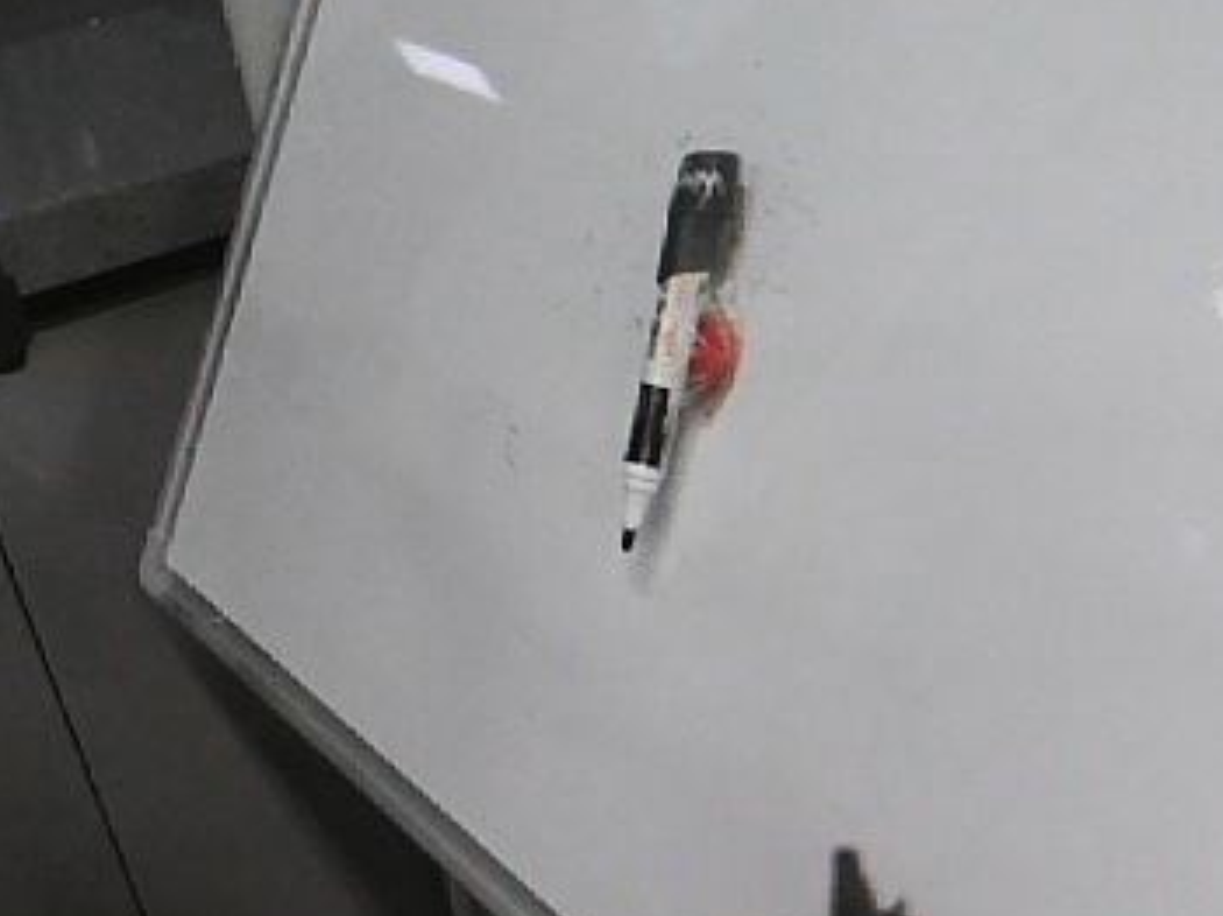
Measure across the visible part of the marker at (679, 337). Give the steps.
True size ≈ 12.8 cm
Endpoints: (647, 512), (715, 151)
Size in the image = √((715 - 647)² + (512 - 151)²) = 367 px
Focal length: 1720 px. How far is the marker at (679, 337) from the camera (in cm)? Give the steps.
Distance from the camera = focal length × true size / size in the image = 1720 × 12.8 / 367 = 60.0 cm
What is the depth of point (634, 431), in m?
0.61
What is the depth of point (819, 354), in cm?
57.5
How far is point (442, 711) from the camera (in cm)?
72.0
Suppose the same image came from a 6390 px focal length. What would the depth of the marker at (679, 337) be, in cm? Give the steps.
Distance from the camera = focal length × true size / size in the image = 6390 × 12.8 / 367 = 222.9 cm
